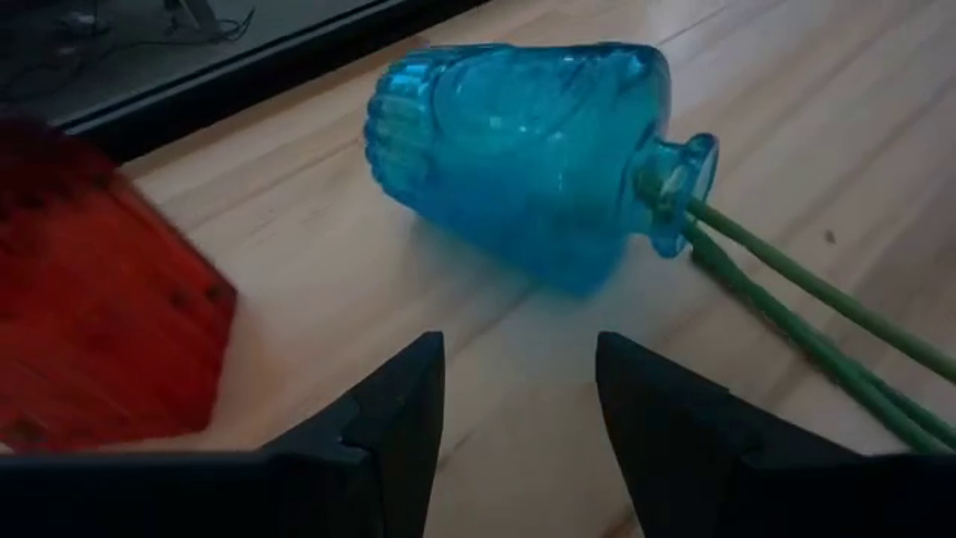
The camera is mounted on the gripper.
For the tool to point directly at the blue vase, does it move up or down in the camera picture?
up
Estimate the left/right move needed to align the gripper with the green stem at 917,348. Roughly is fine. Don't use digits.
right by one hundred thirteen millimetres
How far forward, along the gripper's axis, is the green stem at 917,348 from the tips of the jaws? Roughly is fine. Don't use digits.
twenty-four millimetres
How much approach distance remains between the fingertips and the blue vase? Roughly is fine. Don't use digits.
twenty-six millimetres
